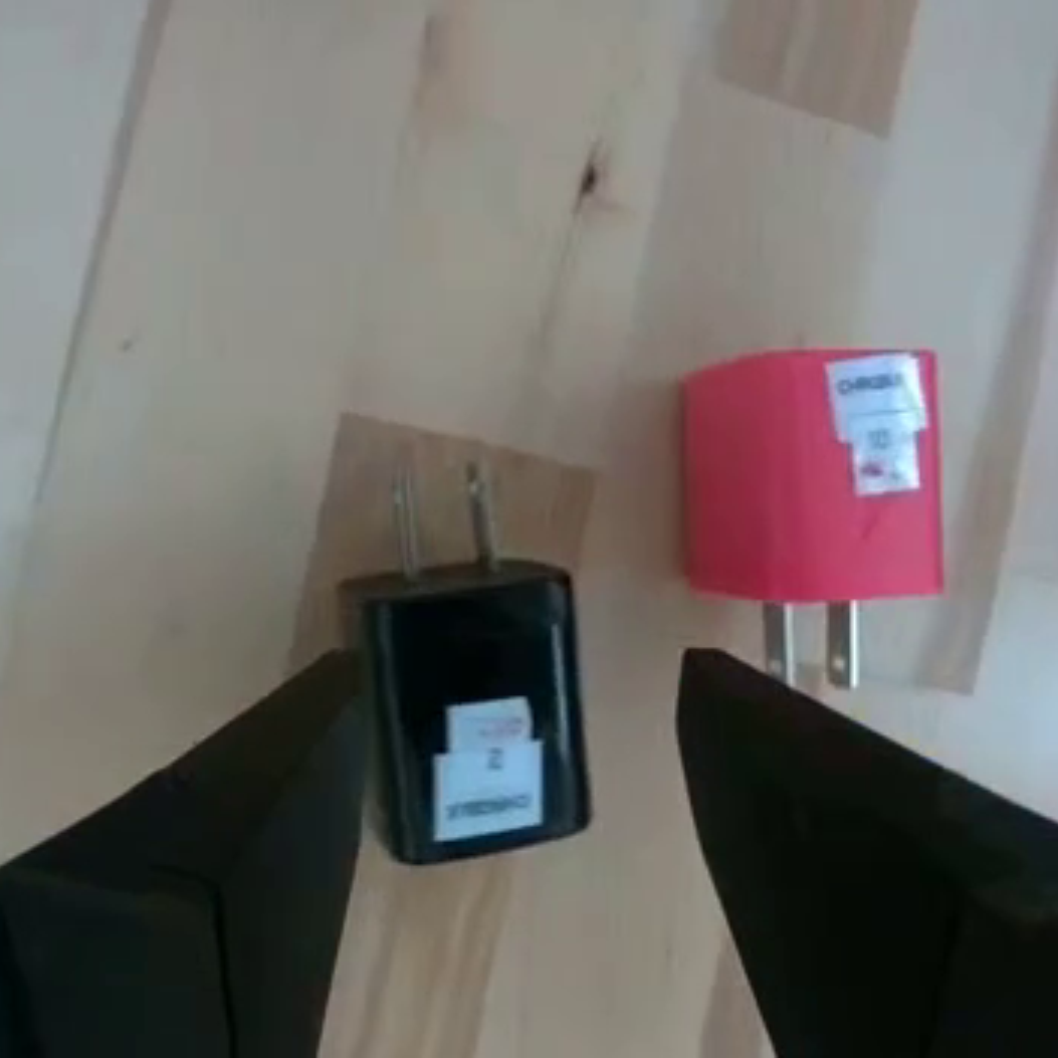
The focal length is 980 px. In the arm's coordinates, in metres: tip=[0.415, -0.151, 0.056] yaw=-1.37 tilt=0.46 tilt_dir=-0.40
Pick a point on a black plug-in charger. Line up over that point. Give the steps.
Black plug-in charger: at (468, 712)
Spot straight below the gripper: (465, 666)
Offset right in the picture ≈ 0.001 m
Offset up in the picture ≈ -0.006 m
Picture right, in the arm's axes = (cos(yaw), sin(yaw)) = (cos(-1.37), sin(-1.37)) = (0.199, -0.980)
Picture up, in the arm's axes = (-sin(yaw), cos(yaw)) = (0.980, 0.199)
Move = offset right × picture right + offset up × picture up = 0.001 × (0.199, -0.980) + (-0.006) × (0.980, 0.199) = (-0.006, -0.002) m
New position = tip + move = (0.415, -0.151) + (-0.006, -0.002) = (0.409, -0.153) m
Length of the move = √((-0.006)² + (-0.002)²) = 0.006 m
Lined up before the move (within 0.02 m)? 0.006 < 0.02, so yes
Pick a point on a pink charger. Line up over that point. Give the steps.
Pink charger: at (815, 474)
Spot straight below the gripper: (465, 666)
Offset right in the picture ≈ 0.055 m
Offset up in the picture ≈ 0.028 m
Picture right, in the arm's axes = (cos(yaw), sin(yaw)) = (cos(-1.37), sin(-1.37)) = (0.199, -0.980)
Picture up, in the arm's axes = (-sin(yaw), cos(yaw)) = (0.980, 0.199)
Move = offset right × picture right + offset up × picture up = 0.055 × (0.199, -0.980) + 0.028 × (0.980, 0.199) = (0.038, -0.048) m
New position = tip + move = (0.415, -0.151) + (0.038, -0.048) = (0.453, -0.199) m
Length of the move = √(0.038² + (-0.048)²) = 0.061 m
Lined up before the move (within 0.02 m)? 0.061 ≥ 0.02, so no
